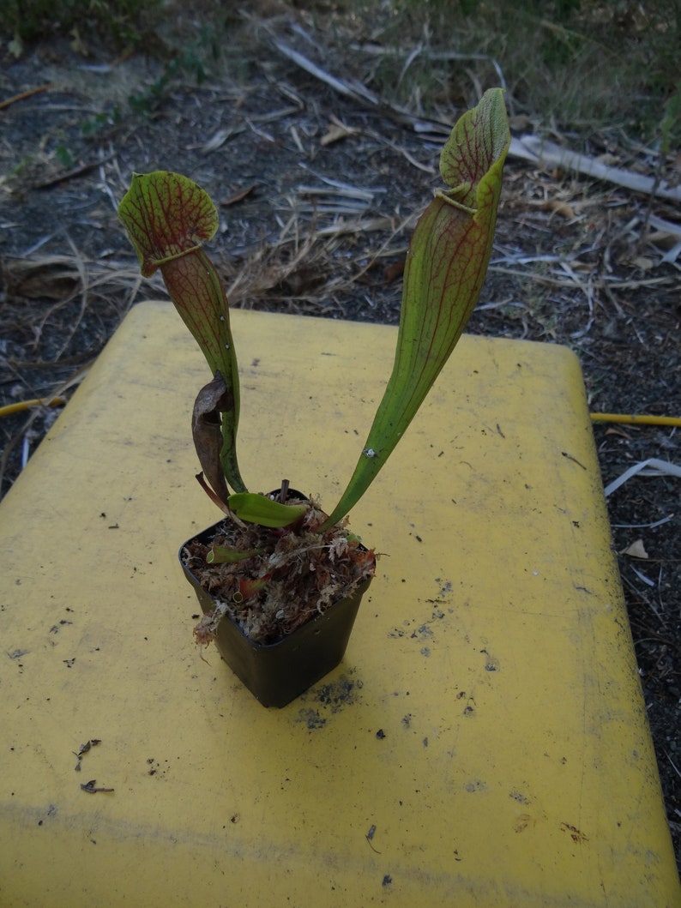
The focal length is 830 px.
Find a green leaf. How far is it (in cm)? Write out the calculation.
Pixel: (439, 280)
Opposite edges: (323, 527), (501, 92)
Size in pixels = √((501 − 323)² + (527 − 92)²) = 470 px
Real size ≈ 20.0 cm
Depth = focal length × real size ÷ size in pixels = 830 × 20.0 ÷ 470 = 35.3 cm
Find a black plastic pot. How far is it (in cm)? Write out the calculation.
Pixel: (289, 652)
Opposite edges: (203, 612), (340, 659)
Size in pixels = √((340 − 203)² + (659 − 612)²) = 145 px
Real size ≈ 7.7 cm
Depth = focal length × real size ÷ size in pixels = 830 × 7.7 ÷ 145 = 44.1 cm
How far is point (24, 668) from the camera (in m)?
0.489
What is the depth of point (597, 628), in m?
0.526
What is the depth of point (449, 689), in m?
0.491
